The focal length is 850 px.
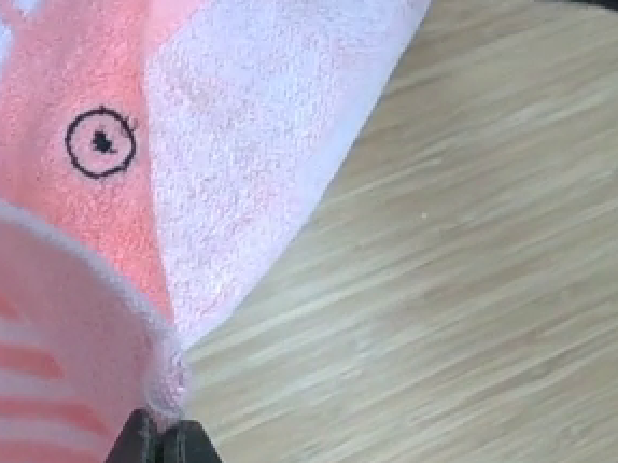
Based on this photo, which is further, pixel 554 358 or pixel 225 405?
pixel 554 358

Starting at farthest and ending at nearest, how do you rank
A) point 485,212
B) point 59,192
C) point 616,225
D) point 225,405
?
point 616,225 → point 485,212 → point 225,405 → point 59,192

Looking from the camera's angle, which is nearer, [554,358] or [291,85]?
[291,85]

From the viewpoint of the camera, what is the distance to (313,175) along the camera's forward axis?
12.07 inches

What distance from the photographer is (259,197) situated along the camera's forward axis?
11.66 inches

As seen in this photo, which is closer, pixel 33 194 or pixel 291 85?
pixel 33 194

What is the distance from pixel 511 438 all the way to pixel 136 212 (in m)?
0.209

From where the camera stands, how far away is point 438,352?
0.356 metres

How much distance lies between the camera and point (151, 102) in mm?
275

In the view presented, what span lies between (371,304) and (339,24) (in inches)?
4.25

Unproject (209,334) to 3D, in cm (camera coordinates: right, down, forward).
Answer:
(-3.7, 3.9, 31.5)

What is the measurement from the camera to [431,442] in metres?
0.357

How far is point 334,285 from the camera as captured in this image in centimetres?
33.6

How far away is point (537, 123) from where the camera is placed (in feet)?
1.213

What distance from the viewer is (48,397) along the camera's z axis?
0.878 ft

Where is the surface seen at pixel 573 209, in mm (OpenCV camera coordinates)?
(110, -8, 380)

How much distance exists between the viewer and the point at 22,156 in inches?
9.74

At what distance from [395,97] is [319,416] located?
0.128 m

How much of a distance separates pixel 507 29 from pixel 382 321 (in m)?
0.127

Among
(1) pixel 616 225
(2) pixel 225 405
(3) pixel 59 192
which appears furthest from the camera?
(1) pixel 616 225

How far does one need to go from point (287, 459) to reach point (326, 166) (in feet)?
0.380

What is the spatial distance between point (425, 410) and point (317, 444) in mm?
49

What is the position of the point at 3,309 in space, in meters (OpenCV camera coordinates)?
(-0.100, 0.025, 0.267)
